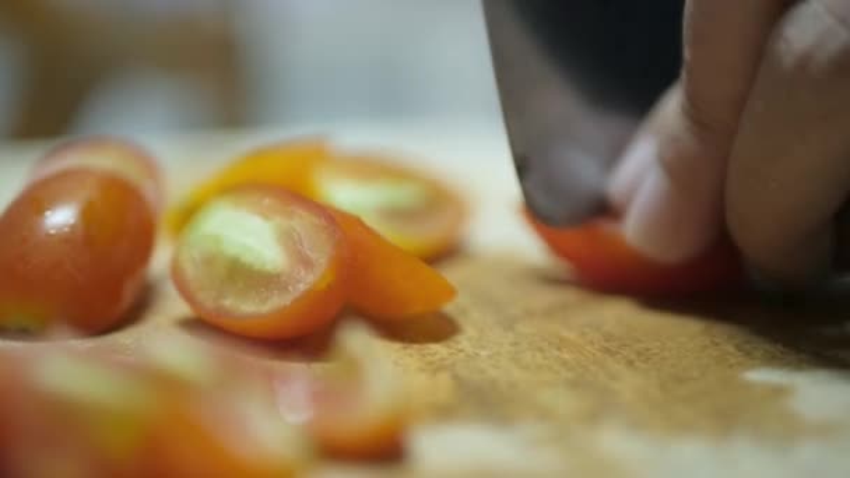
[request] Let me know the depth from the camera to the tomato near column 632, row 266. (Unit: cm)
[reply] 22.6 cm
